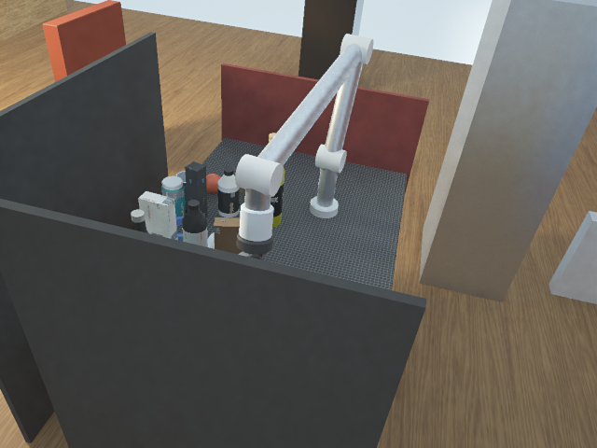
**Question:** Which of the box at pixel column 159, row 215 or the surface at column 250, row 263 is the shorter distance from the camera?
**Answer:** the surface at column 250, row 263

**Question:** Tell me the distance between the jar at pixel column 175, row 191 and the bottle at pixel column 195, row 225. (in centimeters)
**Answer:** about 21 centimeters

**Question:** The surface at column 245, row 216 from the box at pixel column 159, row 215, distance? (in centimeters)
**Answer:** about 41 centimeters

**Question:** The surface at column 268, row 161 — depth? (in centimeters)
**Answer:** about 99 centimeters

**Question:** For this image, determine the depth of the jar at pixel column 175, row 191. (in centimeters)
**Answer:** about 144 centimeters

